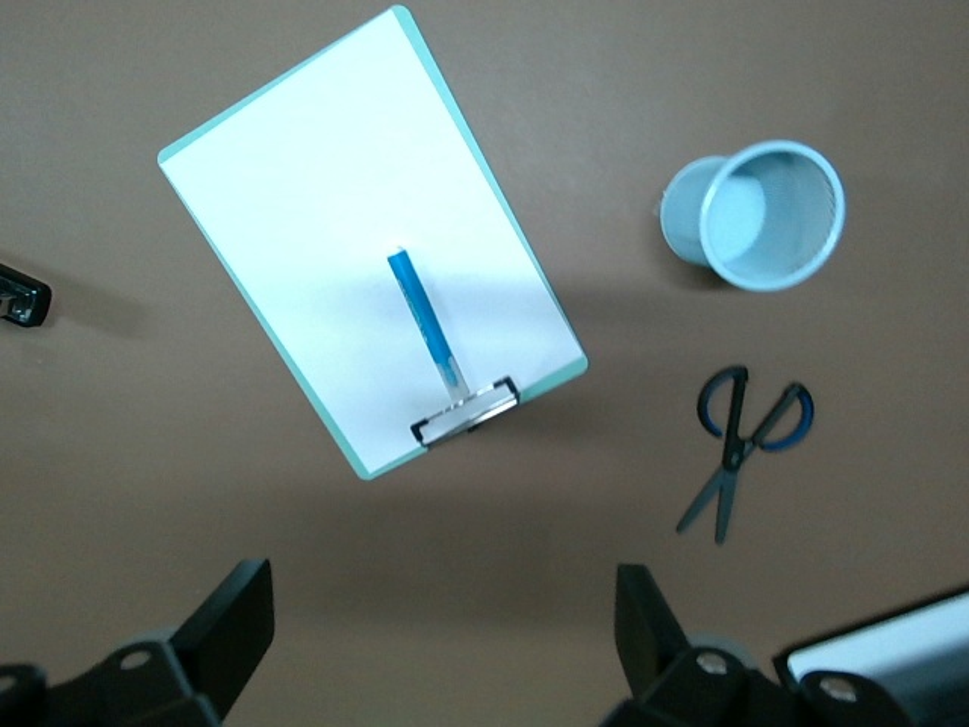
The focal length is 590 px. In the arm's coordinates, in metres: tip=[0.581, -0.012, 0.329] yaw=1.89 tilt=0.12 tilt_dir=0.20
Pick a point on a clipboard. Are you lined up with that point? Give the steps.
Clipboard: pixel (352, 159)
Spot straight below the gripper: (476, 347)
Offset right in the picture ~ -0.093 m
Offset up in the picture ~ 0.148 m
Picture right, in the arm's axes = (cos(yaw), sin(yaw)) = (cos(1.89), sin(1.89)) = (-0.314, 0.949)
Picture up, in the arm's axes = (-sin(yaw), cos(yaw)) = (-0.949, -0.314)
Move = offset right * picture right + offset up * picture up = -0.093 * (-0.314, 0.949) + 0.148 * (-0.949, -0.314) = (-0.111, -0.135) m
New position = tip + move = (0.581, -0.012) + (-0.111, -0.135) = (0.470, -0.147) m
Distance to move = sqrt((-0.111)**2 + (-0.135)**2) = 0.175 m
Lined up (within 0.02 m)? 0.175 >= 0.02, so no
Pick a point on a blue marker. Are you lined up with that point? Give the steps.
Blue marker: pixel (405, 273)
Spot straight below the gripper: (476, 347)
Offset right in the picture ~ -0.054 m
Offset up in the picture ~ 0.062 m
Picture right, in the arm's axes = (cos(yaw), sin(yaw)) = (cos(1.89), sin(1.89)) = (-0.314, 0.949)
Picture up, in the arm's axes = (-sin(yaw), cos(yaw)) = (-0.949, -0.314)
Move = offset right * picture right + offset up * picture up = -0.054 * (-0.314, 0.949) + 0.062 * (-0.949, -0.314) = (-0.042, -0.071) m
New position = tip + move = (0.581, -0.012) + (-0.042, -0.071) = (0.539, -0.083) m
Distance to move = sqrt((-0.042)**2 + (-0.071)**2) = 0.082 m
Lined up (within 0.02 m)? 0.082 >= 0.02, so no
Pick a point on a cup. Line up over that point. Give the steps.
Cup: pixel (754, 215)
Spot straight below the gripper: (476, 347)
Offset right in the picture ~ 0.214 m
Offset up in the picture ~ 0.104 m
Picture right, in the arm's axes = (cos(yaw), sin(yaw)) = (cos(1.89), sin(1.89)) = (-0.314, 0.949)
Picture up, in the arm's axes = (-sin(yaw), cos(yaw)) = (-0.949, -0.314)
Move = offset right * picture right + offset up * picture up = 0.214 * (-0.314, 0.949) + 0.104 * (-0.949, -0.314) = (-0.166, 0.170) m
New position = tip + move = (0.581, -0.012) + (-0.166, 0.170) = (0.415, 0.158) m
Distance to move = sqrt((-0.166)**2 + 0.170**2) = 0.238 m
Lined up before the move (within 0.02 m)? 0.238 >= 0.02, so no
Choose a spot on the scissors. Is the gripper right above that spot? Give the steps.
Scissors: pixel (738, 447)
Spot straight below the gripper: (476, 347)
Offset right in the picture ~ 0.223 m
Offset up in the picture ~ -0.089 m
Picture right, in the arm's axes = (cos(yaw), sin(yaw)) = (cos(1.89), sin(1.89)) = (-0.314, 0.949)
Picture up, in the arm's axes = (-sin(yaw), cos(yaw)) = (-0.949, -0.314)
Move = offset right * picture right + offset up * picture up = 0.223 * (-0.314, 0.949) + (-0.089) * (-0.949, -0.314) = (0.014, 0.240) m
New position = tip + move = (0.581, -0.012) + (0.014, 0.240) = (0.595, 0.228) m
Distance to move = sqrt(0.014**2 + 0.240**2) = 0.240 m
Lined up (within 0.02 m)? 0.240 >= 0.02, so no
